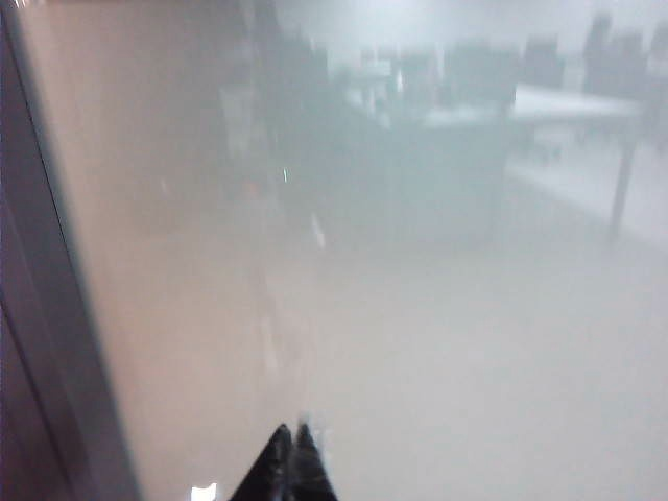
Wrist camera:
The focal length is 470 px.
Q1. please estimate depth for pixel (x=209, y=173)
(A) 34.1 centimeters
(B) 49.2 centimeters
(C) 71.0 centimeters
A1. (A)

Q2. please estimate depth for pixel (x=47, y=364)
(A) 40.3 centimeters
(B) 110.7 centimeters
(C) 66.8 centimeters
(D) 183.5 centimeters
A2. (A)

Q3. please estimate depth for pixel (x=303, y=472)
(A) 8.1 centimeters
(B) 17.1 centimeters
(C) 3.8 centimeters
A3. (A)

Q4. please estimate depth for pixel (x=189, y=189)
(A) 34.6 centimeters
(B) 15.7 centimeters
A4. (A)

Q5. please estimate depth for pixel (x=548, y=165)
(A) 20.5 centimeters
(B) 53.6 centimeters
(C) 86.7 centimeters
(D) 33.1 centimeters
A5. (D)

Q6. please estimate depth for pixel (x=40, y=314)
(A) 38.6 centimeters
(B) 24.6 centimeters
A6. (A)

